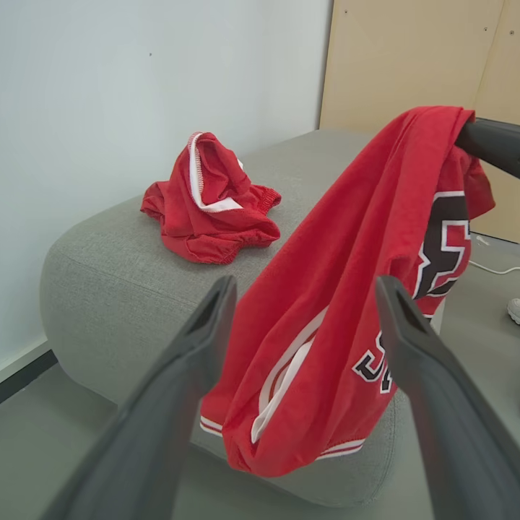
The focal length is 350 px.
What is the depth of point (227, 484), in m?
0.532
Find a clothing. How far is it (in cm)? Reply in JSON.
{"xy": [294, 405], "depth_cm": 24.7}
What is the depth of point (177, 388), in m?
0.075
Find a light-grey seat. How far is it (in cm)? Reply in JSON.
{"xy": [120, 289], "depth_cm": 42.3}
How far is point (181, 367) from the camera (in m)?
0.078
